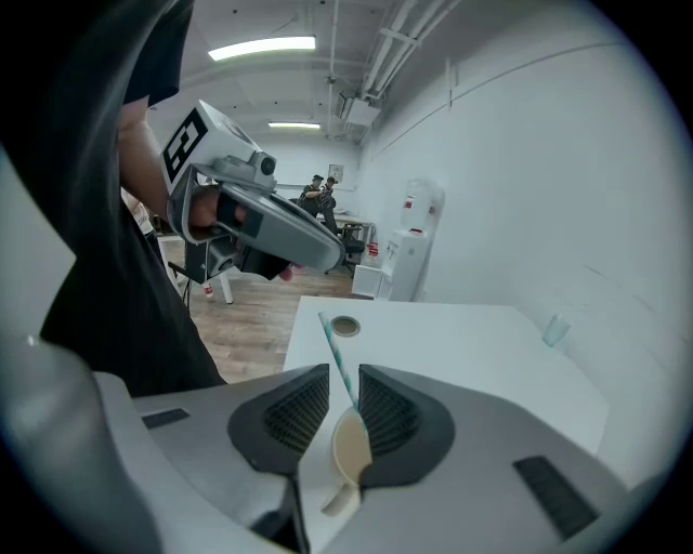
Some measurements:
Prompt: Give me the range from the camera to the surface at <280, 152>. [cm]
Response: 376 cm

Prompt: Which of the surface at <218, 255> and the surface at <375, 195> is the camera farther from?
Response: the surface at <375, 195>

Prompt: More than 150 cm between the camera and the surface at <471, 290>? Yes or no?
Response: no

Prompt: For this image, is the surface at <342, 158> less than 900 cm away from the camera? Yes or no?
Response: yes

